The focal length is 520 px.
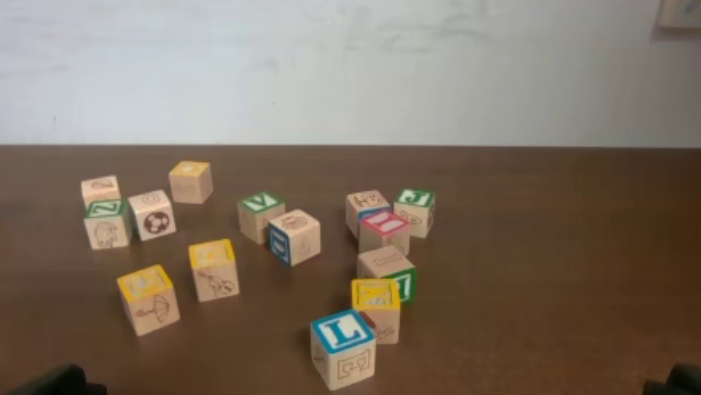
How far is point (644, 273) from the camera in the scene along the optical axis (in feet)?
1.338

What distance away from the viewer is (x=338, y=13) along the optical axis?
0.563 metres

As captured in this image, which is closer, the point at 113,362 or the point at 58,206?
the point at 113,362

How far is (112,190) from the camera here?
461 mm

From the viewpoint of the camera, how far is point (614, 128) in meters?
0.630

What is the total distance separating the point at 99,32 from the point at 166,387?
43.2 centimetres

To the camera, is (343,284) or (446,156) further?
(446,156)

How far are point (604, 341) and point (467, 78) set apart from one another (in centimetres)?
34.9

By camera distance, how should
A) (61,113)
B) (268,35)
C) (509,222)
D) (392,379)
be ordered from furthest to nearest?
(61,113) > (268,35) > (509,222) > (392,379)

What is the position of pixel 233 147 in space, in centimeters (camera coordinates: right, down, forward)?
(-14.2, -6.1, 62.8)

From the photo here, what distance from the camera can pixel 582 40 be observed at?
1.905 ft

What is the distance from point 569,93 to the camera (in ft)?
1.998

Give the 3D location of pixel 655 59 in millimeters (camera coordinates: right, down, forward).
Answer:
(348, -157, 591)

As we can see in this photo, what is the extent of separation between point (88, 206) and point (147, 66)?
220 millimetres

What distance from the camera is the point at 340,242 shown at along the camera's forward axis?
17.44 inches

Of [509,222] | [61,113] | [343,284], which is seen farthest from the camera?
[61,113]

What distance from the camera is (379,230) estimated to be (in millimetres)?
405

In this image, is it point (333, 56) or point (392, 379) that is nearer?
point (392, 379)

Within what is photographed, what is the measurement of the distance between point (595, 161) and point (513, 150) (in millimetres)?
91

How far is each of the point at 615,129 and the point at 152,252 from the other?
1.785 feet

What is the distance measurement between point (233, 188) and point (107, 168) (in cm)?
16.0

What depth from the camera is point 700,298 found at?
1.249ft

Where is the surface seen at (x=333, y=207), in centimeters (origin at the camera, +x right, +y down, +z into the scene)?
(-1.6, 1.0, 49.7)
